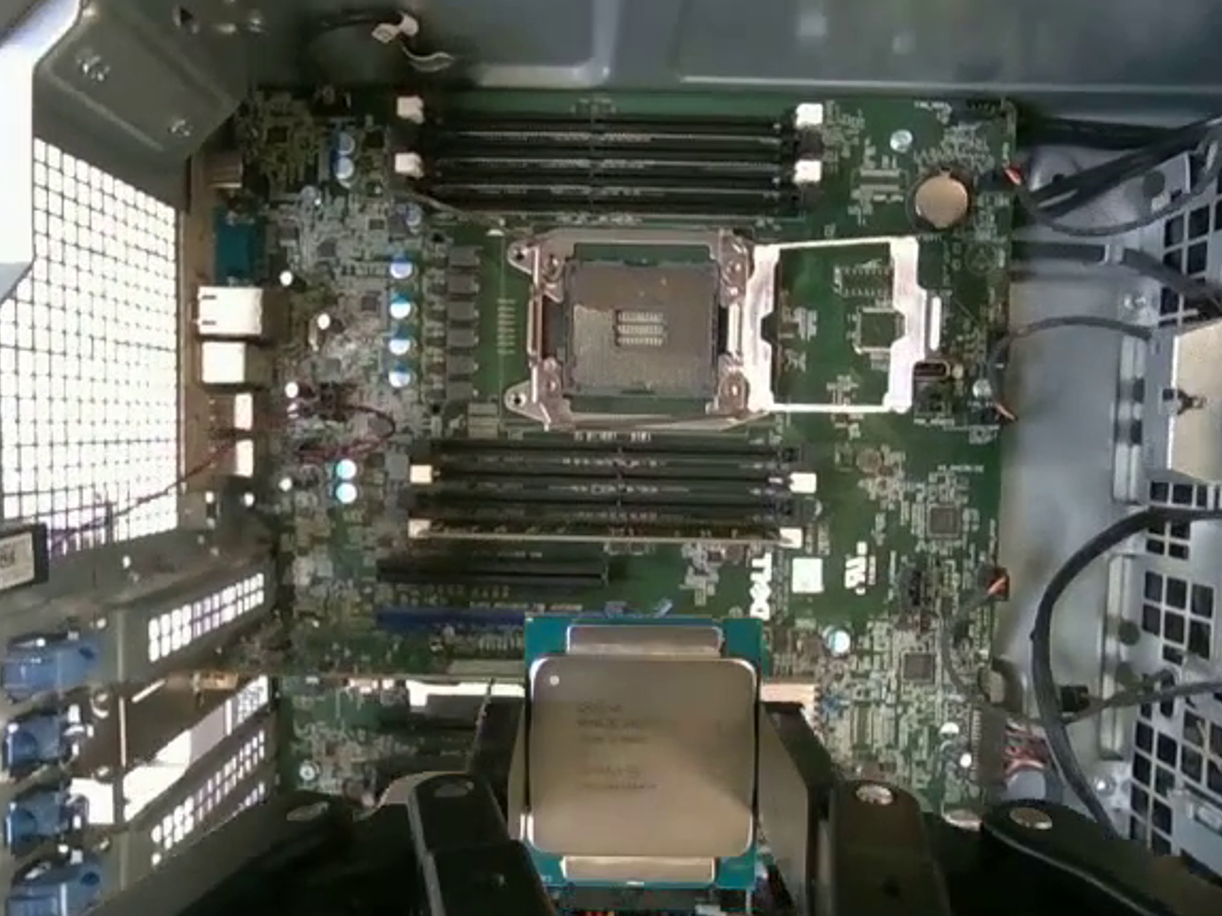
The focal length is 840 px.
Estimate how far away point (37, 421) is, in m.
0.220
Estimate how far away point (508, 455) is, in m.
0.328
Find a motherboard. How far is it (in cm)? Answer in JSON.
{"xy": [621, 353], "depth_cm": 32.5}
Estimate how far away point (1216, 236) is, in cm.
30.0
